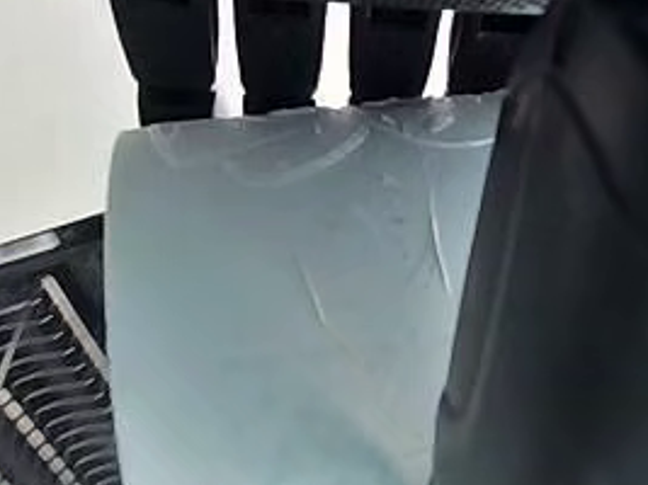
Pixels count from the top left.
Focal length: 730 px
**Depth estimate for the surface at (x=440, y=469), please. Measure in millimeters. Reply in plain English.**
About 84 mm from the camera.

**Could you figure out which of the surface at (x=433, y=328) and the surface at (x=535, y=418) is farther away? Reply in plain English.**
The surface at (x=433, y=328), by depth.

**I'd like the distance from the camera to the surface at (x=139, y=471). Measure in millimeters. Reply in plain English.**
Depth: 107 mm.

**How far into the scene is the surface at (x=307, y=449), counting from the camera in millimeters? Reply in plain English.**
About 104 mm from the camera.

